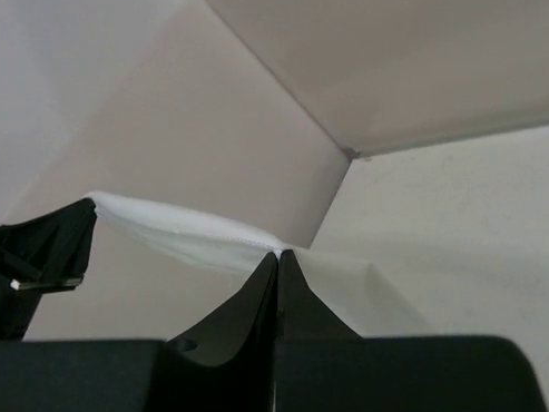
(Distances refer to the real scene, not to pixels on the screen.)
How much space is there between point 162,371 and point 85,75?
918mm

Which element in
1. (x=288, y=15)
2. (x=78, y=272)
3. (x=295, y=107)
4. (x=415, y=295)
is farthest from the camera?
(x=295, y=107)

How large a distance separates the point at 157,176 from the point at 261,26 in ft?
1.282

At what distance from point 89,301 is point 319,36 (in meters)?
0.674

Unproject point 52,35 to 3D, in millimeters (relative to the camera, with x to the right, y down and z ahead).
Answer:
(-406, -313, 813)

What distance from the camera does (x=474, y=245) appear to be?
0.717 m

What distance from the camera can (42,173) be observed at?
0.774 meters

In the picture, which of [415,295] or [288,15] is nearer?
[415,295]

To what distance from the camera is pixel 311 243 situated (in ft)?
3.677

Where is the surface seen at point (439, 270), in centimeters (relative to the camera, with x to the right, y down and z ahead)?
(28.3, 11.0, 74.0)

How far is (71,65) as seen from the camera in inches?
32.70

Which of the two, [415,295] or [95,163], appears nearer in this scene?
[415,295]

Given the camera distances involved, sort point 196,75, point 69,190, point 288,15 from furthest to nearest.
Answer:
1. point 196,75
2. point 288,15
3. point 69,190

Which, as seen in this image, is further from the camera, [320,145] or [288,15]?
[320,145]

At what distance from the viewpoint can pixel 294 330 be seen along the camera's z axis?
8.3 cm

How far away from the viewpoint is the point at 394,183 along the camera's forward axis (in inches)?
37.81

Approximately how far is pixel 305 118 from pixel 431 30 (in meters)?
0.458

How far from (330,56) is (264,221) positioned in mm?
403

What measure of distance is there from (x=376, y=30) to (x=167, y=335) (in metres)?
0.721

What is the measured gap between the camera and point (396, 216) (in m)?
0.893

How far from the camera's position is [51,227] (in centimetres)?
42.5

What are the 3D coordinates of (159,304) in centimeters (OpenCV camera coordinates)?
(-23.0, 19.8, 89.1)

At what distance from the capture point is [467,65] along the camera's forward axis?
763 mm
